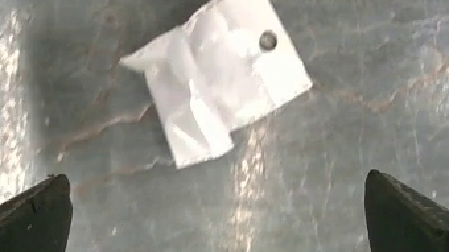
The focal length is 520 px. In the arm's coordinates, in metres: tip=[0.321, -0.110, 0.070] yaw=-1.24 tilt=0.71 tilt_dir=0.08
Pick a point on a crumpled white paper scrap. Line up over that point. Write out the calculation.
Crumpled white paper scrap: pixel (218, 82)
Spot straight below the gripper: (190, 151)
Gap right in the image ≈ 0.012 m
Gap up in the image ≈ 0.026 m
Image right, in the arm's axes = (cos(yaw), sin(yaw)) = (cos(-1.24), sin(-1.24)) = (0.325, -0.946)
Image up, in the arm's axes = (-sin(yaw), cos(yaw)) = (0.946, 0.325)
Move = gap right × image right + gap up × image up = 0.012 × (0.325, -0.946) + 0.026 × (0.946, 0.325) = (0.028, -0.003) m
New position = tip + move = (0.321, -0.110) + (0.028, -0.003) = (0.349, -0.113) m
Distance to move = √(0.028² + (-0.003)²) = 0.028 m
Lined up to begin with (within 0.02 m)? 0.028 ≥ 0.02, so no
